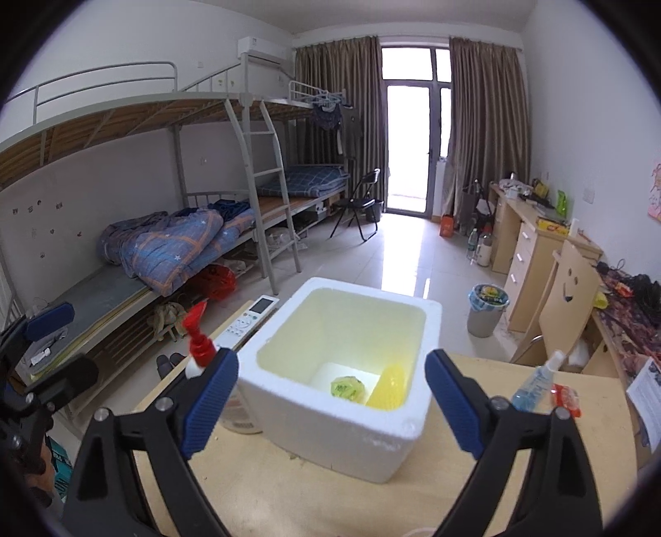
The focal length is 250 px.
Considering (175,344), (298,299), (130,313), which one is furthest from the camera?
(175,344)

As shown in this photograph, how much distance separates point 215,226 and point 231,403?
1.405m

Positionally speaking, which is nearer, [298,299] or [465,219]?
[298,299]

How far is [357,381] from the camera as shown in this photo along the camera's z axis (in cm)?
31.3

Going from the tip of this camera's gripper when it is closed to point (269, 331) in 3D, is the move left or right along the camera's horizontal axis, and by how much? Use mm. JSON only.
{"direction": "left", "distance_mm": 63}

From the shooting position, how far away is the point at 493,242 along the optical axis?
86.20 inches

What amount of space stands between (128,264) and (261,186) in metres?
2.123

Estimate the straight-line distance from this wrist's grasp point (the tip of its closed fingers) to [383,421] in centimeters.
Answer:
8.0

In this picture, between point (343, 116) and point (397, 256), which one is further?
point (343, 116)

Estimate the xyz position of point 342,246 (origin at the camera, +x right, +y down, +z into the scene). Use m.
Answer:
(0.127, -0.361, 2.615)

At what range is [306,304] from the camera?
0.993ft

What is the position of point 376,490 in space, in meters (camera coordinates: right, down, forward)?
(0.056, 0.251, 0.225)

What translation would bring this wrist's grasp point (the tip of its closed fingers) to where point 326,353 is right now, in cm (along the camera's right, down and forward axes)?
(-0.6, 7.3, 24.5)

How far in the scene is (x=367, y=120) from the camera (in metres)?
2.920

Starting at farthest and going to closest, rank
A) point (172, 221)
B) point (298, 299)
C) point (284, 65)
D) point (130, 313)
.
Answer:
point (284, 65) → point (172, 221) → point (130, 313) → point (298, 299)

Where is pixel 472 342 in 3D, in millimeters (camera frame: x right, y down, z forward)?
(897, 386, 1390)

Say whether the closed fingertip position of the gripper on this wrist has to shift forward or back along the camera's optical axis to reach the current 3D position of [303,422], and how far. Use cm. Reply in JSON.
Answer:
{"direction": "forward", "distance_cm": 6.5}

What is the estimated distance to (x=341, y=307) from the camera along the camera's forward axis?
12.58 inches

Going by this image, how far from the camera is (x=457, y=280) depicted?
202.4 centimetres

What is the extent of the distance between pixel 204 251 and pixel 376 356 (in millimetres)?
1348

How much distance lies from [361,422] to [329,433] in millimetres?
44

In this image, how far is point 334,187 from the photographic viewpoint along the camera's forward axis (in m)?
3.078

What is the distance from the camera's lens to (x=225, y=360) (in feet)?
0.320

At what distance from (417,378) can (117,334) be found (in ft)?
6.173

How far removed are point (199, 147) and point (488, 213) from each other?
3.133m

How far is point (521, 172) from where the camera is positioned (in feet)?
7.592

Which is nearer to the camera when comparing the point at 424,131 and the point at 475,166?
the point at 475,166
